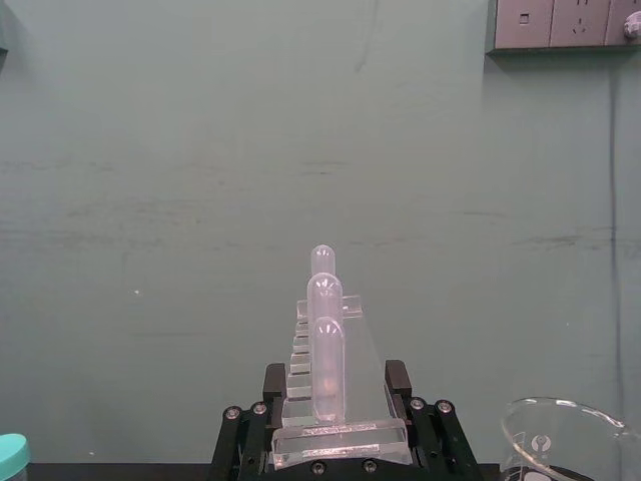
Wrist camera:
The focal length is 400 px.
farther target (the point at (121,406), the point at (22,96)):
point at (121,406)
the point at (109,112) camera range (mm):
672
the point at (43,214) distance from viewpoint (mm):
713
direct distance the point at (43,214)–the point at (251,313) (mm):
419
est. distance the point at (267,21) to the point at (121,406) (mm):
780
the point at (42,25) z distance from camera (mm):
648
